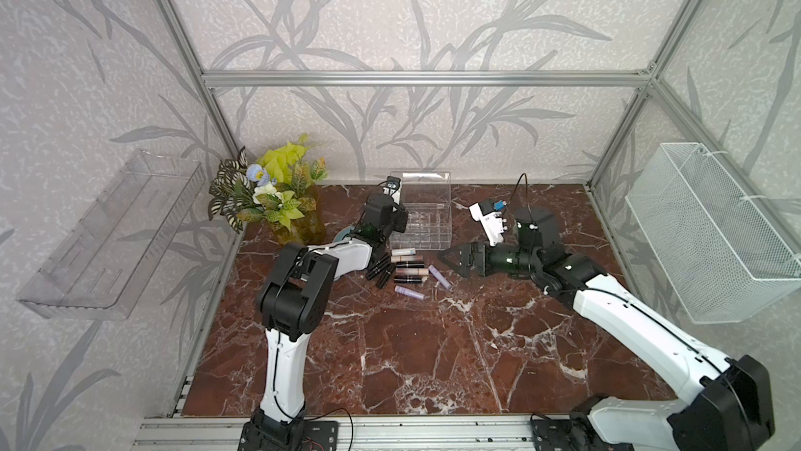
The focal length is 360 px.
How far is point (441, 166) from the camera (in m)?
1.228
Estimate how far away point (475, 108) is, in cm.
106.1
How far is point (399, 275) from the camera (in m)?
1.001
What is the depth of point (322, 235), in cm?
108.1
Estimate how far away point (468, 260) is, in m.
0.659
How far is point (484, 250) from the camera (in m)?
0.663
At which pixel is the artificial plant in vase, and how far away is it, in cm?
(276, 191), 89.2 cm
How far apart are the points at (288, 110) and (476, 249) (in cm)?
71.7
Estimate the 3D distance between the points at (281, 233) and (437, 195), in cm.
50.8
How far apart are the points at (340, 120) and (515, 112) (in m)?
0.522
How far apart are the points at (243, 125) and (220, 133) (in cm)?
6.6
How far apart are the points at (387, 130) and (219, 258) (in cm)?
64.3
